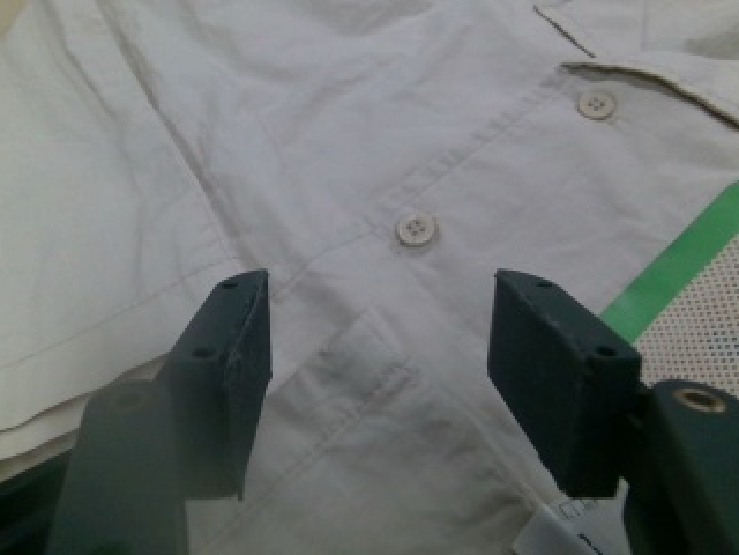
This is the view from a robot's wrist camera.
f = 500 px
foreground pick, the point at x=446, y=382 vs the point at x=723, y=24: The point at x=446, y=382
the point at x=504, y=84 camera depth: 167 millimeters
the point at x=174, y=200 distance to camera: 135 millimeters
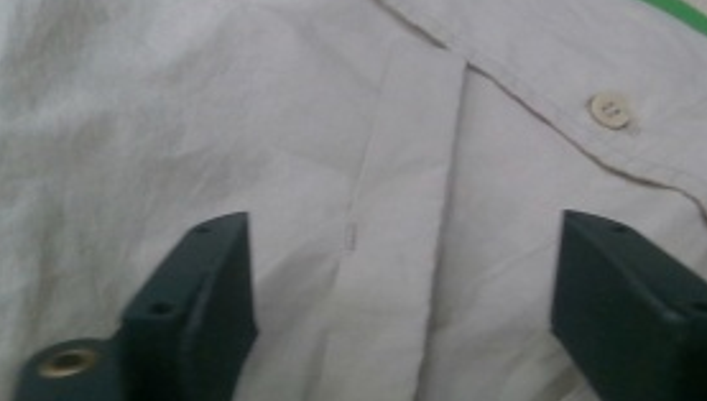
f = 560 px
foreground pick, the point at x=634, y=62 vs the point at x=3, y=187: The point at x=3, y=187
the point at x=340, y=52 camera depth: 157 millimeters
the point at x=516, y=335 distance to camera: 113 millimeters
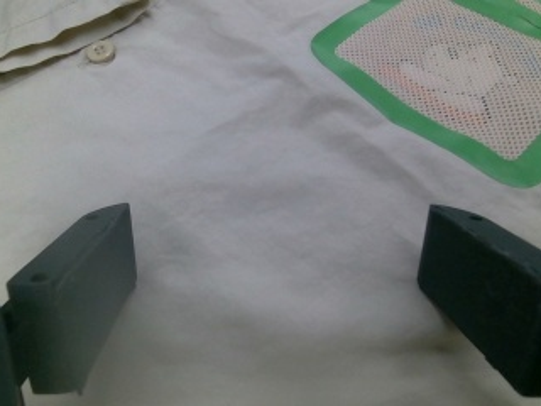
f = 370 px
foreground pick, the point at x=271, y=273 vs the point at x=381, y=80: The point at x=271, y=273
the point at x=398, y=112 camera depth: 130 millimeters
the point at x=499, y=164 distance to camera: 120 millimeters
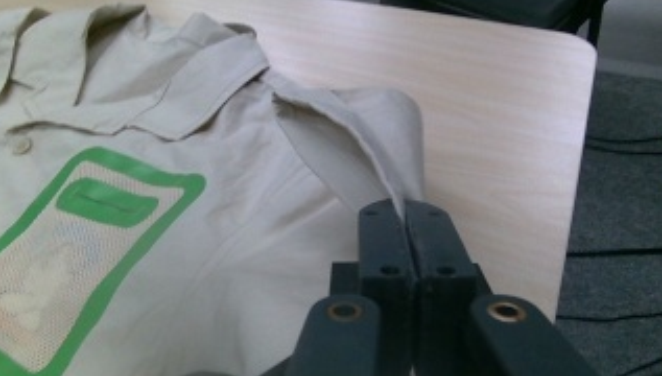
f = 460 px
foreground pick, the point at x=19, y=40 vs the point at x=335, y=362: The point at x=335, y=362
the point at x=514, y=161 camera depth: 222 millimeters
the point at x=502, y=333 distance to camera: 64 millimeters
